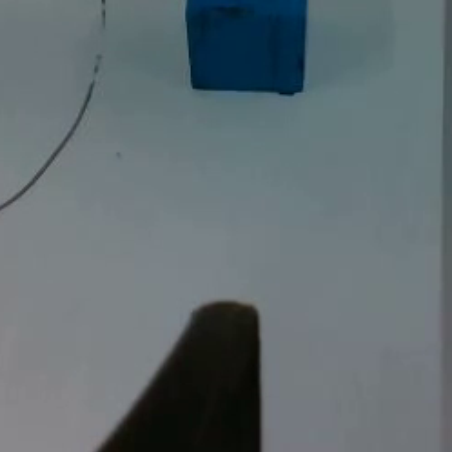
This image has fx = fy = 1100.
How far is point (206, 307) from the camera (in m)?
0.410
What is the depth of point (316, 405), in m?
0.390
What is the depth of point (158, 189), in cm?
45.1
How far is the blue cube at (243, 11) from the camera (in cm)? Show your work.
Physical size ≈ 4.9 cm
Opposite edges: (185, 10), (305, 13)
Size in pixels = √((305 - 185)² + (13 - 10)²) = 120 px
Distance from the camera = focal length · physical size / size in pixels = 1100 · 4.9 / 120 = 44.9 cm
